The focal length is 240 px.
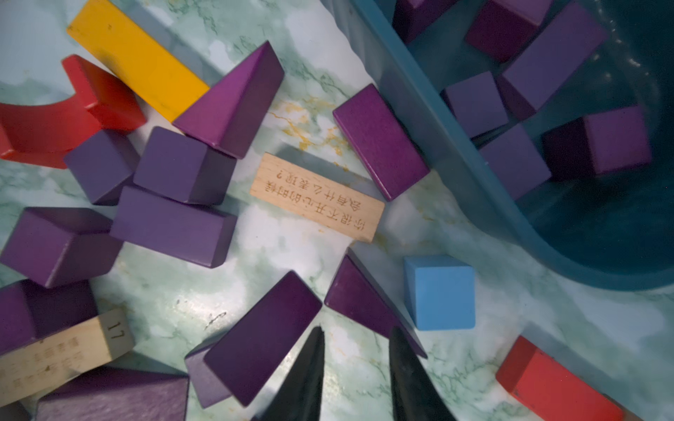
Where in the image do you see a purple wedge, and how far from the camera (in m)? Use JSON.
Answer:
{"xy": [361, 302], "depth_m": 0.120}

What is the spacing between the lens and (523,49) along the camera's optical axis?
141mm

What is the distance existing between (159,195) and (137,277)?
5.3cm

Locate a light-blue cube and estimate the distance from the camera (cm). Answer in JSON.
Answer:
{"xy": [439, 292], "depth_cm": 12.0}

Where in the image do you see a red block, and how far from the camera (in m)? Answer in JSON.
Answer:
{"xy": [554, 382], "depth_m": 0.134}

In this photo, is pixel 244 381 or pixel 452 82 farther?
pixel 452 82

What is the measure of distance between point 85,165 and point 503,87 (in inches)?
9.64

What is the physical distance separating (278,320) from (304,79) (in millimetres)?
137

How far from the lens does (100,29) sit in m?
0.134

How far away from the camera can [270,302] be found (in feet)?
0.428

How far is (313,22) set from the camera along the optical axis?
0.153 metres

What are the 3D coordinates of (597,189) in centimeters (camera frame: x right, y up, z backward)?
(15.1, 0.9, -14.3)

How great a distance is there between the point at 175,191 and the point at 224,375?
0.085 meters

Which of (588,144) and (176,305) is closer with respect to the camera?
(588,144)

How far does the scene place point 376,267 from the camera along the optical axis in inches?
5.87

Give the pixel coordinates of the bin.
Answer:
(437, 145)

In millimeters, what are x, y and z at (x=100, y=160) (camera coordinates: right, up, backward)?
(-140, 23, -132)

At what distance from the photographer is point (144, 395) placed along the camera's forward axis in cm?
13.3

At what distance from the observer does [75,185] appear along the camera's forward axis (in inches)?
5.71

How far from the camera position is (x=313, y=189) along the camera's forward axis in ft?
0.445

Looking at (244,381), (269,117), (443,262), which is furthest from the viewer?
(269,117)
